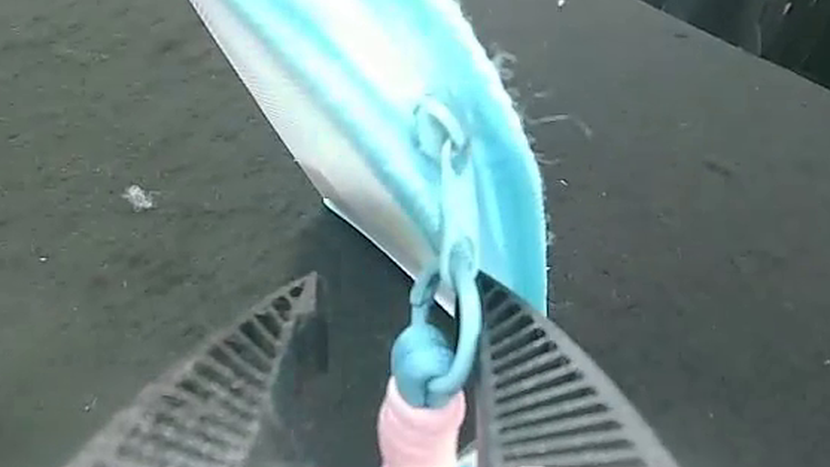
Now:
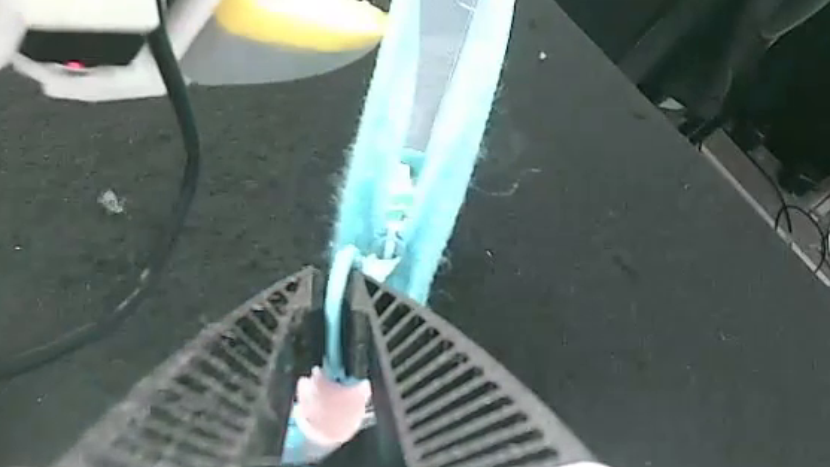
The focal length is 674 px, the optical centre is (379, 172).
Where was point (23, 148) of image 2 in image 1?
[37, 166]
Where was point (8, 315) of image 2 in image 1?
[38, 325]
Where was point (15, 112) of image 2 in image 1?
[25, 136]
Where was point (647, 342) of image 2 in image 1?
[771, 241]
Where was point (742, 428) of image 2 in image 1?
out of view
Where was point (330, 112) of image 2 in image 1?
hidden
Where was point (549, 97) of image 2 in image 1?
[580, 36]
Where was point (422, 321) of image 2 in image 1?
on the gripper
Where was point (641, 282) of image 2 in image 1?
[742, 185]
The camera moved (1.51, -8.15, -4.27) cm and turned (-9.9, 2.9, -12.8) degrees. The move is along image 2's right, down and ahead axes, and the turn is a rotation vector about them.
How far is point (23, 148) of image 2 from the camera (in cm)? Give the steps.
In image 1: (37, 166)
Lens distortion: small
Without the rotation = (37, 166) rotated by (9.9, -2.9, 12.8) degrees = (7, -37)
Disparity in y = -37 - 148 = -185 px
Pixels from centre = -37 - 172 = -209 px
Depth = (focal length * move down - pixels from centre * move ahead) / disparity = (674 * (-8.15) - (-209) * (-4.27)) / (-185) = (-5493.1 - 892.43) / (-185) = -6385.53 / (-185) = 34.5 cm
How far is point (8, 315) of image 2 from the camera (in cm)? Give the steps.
In image 1: (38, 325)
Lens distortion: small
Without the rotation = (38, 325) rotated by (9.9, -2.9, 12.8) degrees = (-14, 126)
Disparity in y = 126 - 315 = -189 px
Pixels from centre = 126 - 172 = -46 px
Depth = (focal length * move down - pixels from centre * move ahead) / disparity = (674 * (-8.15) - (-46) * (-4.27)) / (-189) = (-5493.1 - 196.42) / (-189) = -5689.52 / (-189) = 30.1 cm
